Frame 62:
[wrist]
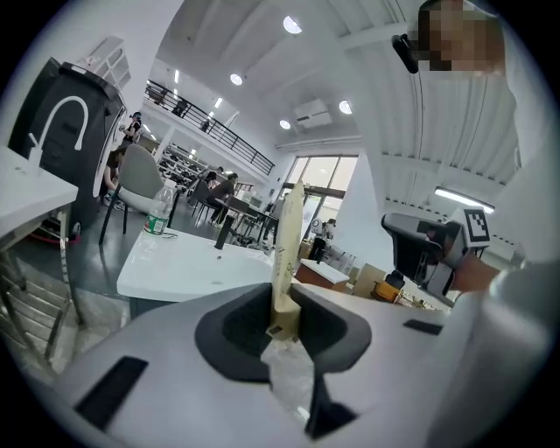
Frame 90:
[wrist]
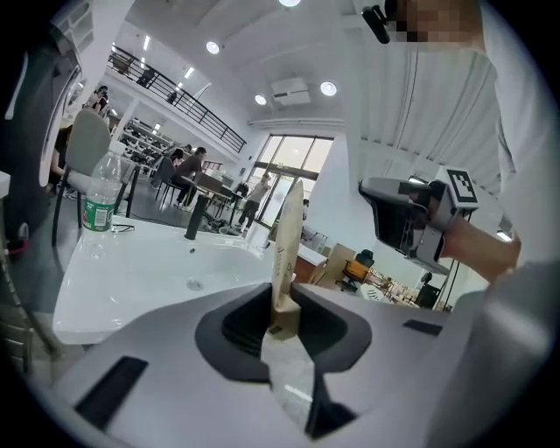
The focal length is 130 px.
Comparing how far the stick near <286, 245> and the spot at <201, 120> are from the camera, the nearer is the stick near <286, 245>.
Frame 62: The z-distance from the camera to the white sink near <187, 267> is 0.34 m.
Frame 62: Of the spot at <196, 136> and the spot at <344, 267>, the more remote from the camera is the spot at <196, 136>.
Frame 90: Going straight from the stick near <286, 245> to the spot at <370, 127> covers 2.54 m.
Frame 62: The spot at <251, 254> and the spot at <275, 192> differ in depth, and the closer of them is the spot at <251, 254>.
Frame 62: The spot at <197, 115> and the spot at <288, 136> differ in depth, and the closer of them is the spot at <197, 115>.
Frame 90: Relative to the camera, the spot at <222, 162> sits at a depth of 6.05 m.
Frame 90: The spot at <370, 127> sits 1.57 m from the camera.
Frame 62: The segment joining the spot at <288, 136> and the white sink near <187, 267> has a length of 7.22 m.
